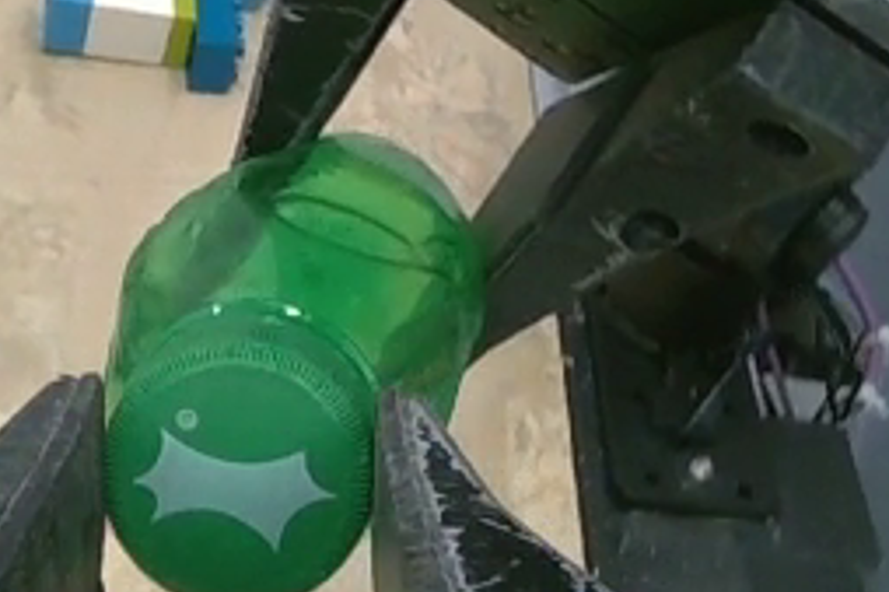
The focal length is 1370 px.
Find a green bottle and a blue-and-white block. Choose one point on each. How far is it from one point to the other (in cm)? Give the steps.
Green bottle: at (302, 338), depth ≈ 14.5 cm
Blue-and-white block: at (106, 12), depth ≈ 62.8 cm
Gap in the image plane ≈ 13.8 cm
Depth gap = 62.8 − 14.5 = 48.3 cm
Straight-line distance = √(gap in the image plane² + depth gap²) = √(13.8² + 48.3²) = 50.2 cm
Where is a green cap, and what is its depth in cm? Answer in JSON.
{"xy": [239, 443], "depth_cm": 13.9}
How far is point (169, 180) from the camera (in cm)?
60.6
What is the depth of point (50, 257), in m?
0.564
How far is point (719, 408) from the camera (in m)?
0.568
